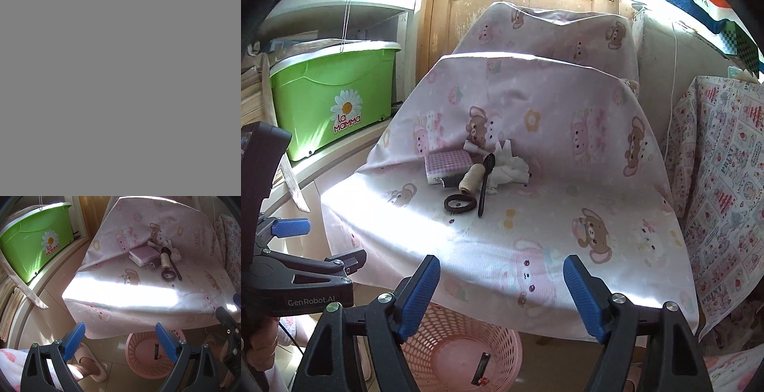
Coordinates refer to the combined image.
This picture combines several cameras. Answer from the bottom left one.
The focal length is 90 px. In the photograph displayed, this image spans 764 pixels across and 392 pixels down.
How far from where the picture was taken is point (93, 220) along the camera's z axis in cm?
50.8

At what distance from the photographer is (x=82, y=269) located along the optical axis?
24.7 cm

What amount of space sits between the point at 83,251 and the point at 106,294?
0.452 meters

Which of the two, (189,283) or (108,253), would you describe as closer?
(189,283)

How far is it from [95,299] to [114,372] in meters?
0.472

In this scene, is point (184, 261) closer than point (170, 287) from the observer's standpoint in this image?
No

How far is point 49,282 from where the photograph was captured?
0.286m

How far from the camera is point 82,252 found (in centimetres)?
47.9

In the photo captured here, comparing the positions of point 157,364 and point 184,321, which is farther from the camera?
point 157,364

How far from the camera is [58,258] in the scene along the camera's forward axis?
1.031 feet

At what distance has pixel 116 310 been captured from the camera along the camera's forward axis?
0.556ft

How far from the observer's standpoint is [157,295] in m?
0.166

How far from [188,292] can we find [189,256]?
0.180 metres

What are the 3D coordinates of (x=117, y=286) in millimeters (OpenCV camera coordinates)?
(-4, -20, 191)

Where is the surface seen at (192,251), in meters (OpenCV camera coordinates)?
(0.253, -0.159, 0.216)

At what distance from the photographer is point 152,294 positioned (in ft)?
0.552

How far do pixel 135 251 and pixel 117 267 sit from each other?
0.211 ft
